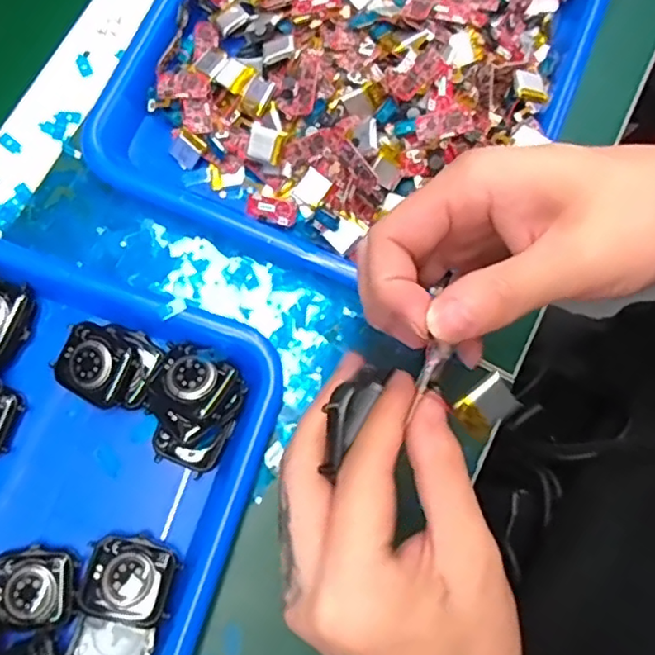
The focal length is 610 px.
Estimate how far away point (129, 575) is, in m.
0.293
